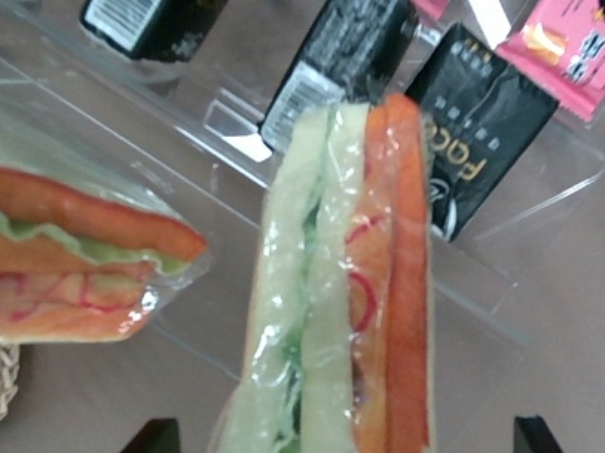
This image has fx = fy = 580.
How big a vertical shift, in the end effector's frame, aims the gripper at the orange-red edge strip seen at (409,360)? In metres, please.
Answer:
0.020 up
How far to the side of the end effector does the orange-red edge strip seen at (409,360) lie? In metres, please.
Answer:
0.015 right
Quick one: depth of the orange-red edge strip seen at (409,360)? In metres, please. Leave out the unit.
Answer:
0.146
